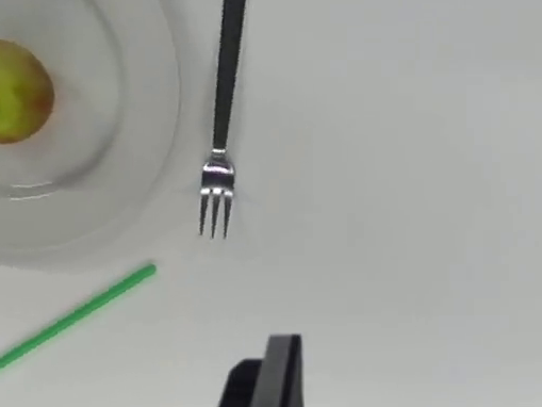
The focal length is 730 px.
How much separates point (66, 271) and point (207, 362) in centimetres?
13.7

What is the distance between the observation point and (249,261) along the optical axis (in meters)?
0.60

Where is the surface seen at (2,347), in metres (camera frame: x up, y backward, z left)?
(-0.121, -0.626, 0.221)

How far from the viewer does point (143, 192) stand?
57.0 centimetres

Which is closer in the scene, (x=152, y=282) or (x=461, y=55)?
(x=461, y=55)

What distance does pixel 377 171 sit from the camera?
0.57 metres

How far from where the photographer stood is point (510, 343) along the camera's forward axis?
0.61 meters

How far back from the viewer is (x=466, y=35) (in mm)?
545

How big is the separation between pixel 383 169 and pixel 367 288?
3.99 inches

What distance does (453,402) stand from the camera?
62.9cm

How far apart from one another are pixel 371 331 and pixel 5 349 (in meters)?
0.30

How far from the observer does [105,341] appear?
24.52 inches

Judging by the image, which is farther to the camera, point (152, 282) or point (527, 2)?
point (152, 282)

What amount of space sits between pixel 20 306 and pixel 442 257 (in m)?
0.35

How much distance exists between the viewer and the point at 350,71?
0.56m

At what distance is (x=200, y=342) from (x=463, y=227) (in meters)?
0.24

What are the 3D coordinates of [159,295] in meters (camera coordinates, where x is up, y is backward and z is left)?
(-0.077, -0.609, 0.090)

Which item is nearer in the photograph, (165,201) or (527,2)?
(527,2)

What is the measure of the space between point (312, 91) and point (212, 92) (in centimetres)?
7.5

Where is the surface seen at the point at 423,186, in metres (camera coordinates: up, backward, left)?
(0.013, -0.576, -0.122)

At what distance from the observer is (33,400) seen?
25.23 inches
